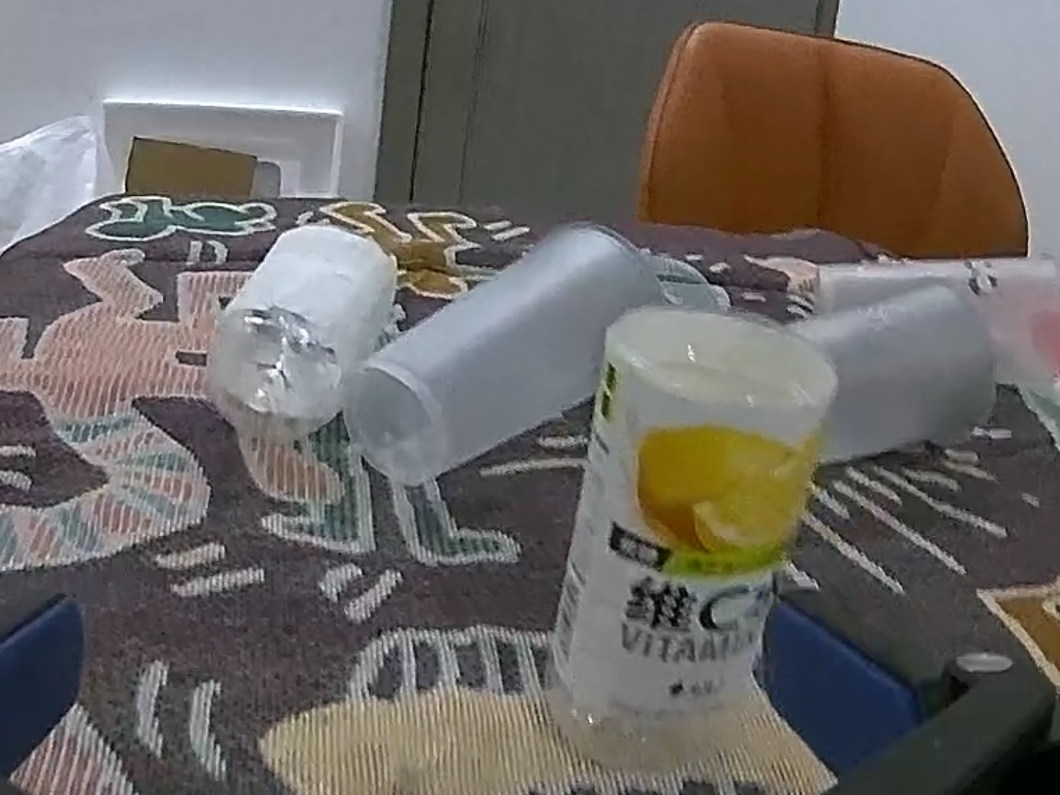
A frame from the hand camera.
The lemon-label bottle @ [704, 405] width?
Answer: 56 mm
Jaw opening for the grey frosted plastic cup @ [510, 355]?
Answer: 66 mm
What's the depth to the lemon-label bottle @ [704, 405]?
Answer: 240 mm
distance camera the grey frosted plastic cup @ [510, 355]
Answer: 437 mm
